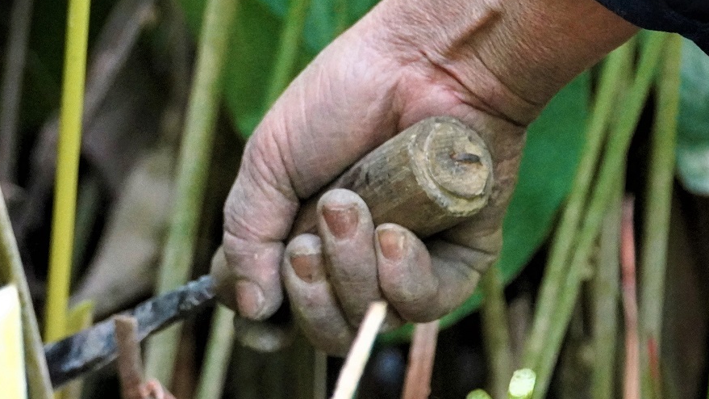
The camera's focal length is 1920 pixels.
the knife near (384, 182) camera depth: 84.4 centimeters
